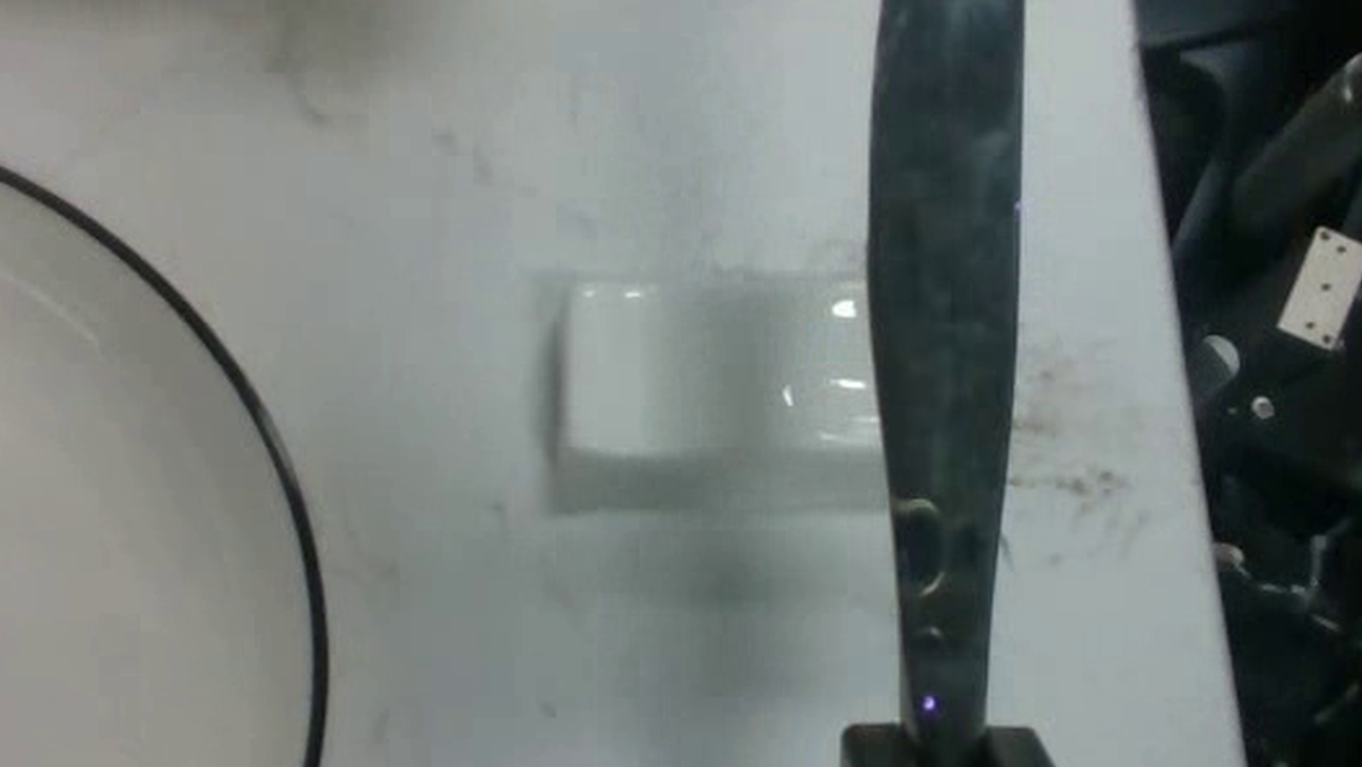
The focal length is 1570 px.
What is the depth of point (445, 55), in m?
0.281
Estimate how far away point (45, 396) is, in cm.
26.3
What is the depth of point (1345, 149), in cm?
57.6
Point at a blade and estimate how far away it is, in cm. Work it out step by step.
Location: (950, 29)
Endpoints: (872, 335), (1014, 338)
Size in pixels = √((1014 - 872)² + (338 - 335)²) = 142 px
True size ≈ 1.6 cm
Depth = focal length × true size / size in pixels = 1570 × 1.6 / 142 = 17.7 cm
